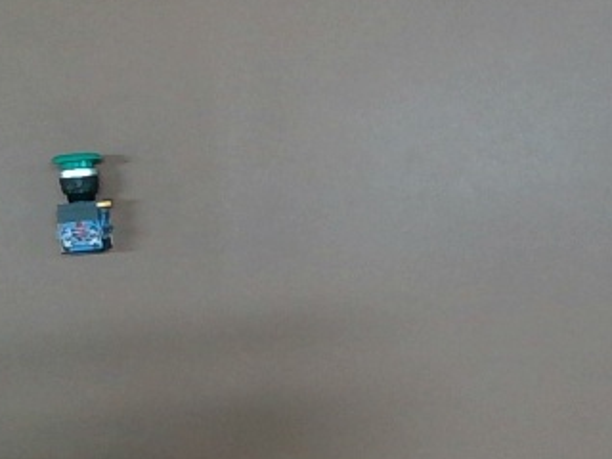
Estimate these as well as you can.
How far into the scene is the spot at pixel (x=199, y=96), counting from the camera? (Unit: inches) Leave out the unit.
23.9

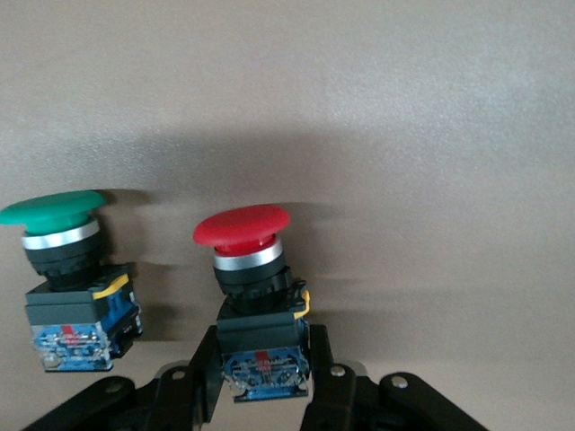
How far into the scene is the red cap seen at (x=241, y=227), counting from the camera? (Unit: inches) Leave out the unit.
5.4

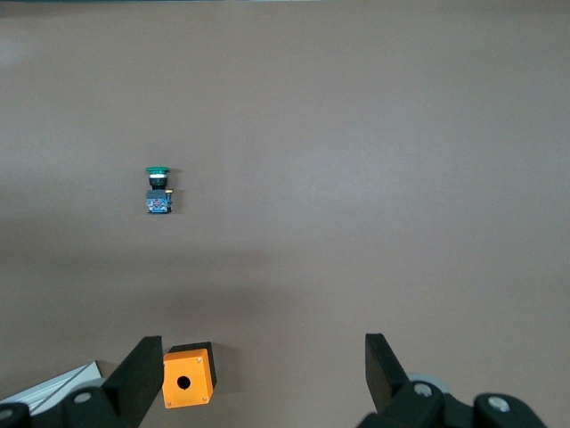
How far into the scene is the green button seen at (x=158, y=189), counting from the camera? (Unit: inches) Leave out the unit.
23.1

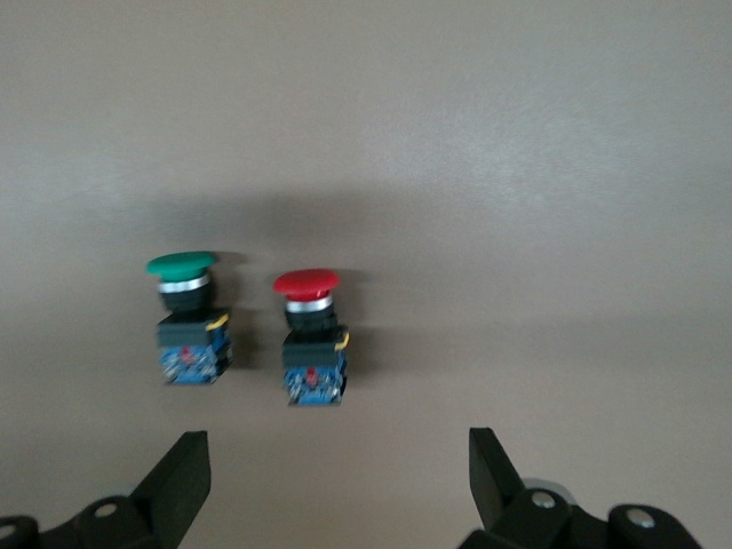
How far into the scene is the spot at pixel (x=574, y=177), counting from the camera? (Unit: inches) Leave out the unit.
10.1

